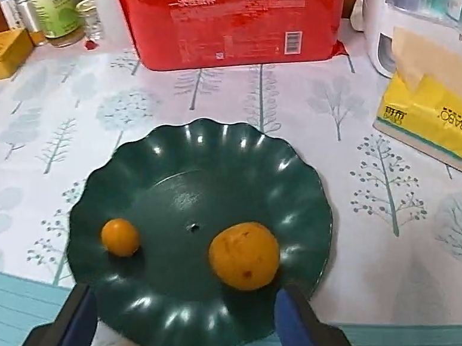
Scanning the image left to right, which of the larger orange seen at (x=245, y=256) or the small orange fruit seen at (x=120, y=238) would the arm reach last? the larger orange
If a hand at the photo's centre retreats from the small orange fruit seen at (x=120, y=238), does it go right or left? right
